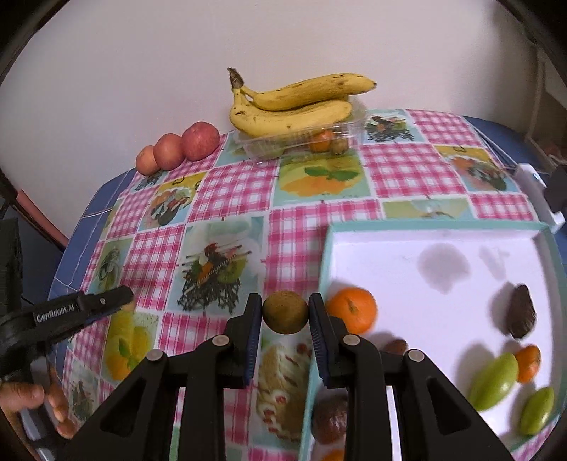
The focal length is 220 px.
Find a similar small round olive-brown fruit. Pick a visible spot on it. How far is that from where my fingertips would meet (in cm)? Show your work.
Where the fingertips would meet: at (284, 303), depth: about 12.9 cm
Similar small round olive-brown fruit: at (285, 312), depth: about 10.9 cm
Ahead = object depth - fingertip depth = 10.9 - 12.9 = -2.0 cm
Right of the fingertips: about 0.1 cm
Down from the fingertips: about -0.1 cm
Total distance = sqrt(ahead^2 + right^2 + down^2) = sqrt((-2.0)^2 + 0.1^2 + (-0.1)^2) = 2.0 cm
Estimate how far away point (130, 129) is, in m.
0.406
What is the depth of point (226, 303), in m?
0.208
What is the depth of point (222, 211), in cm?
27.1
